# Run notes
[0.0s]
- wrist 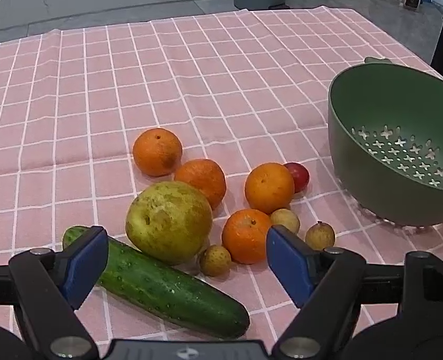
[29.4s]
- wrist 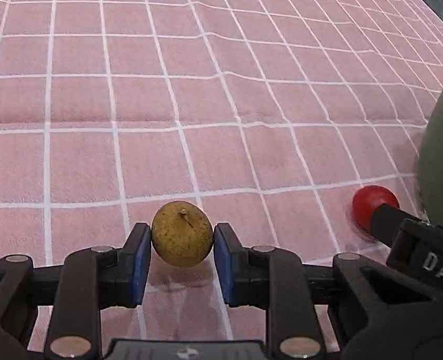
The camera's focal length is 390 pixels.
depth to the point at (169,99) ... 0.242 meters
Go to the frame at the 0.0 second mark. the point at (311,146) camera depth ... 0.424 meters
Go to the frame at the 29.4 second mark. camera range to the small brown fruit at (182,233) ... 0.150 meters
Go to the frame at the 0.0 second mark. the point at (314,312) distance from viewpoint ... 0.077 meters
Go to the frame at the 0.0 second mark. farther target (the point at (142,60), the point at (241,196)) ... The point at (142,60)
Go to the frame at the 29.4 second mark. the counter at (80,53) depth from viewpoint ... 0.244 meters
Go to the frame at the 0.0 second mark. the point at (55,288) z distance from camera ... 0.081 meters
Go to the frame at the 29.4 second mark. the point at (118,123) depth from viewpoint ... 0.221 meters
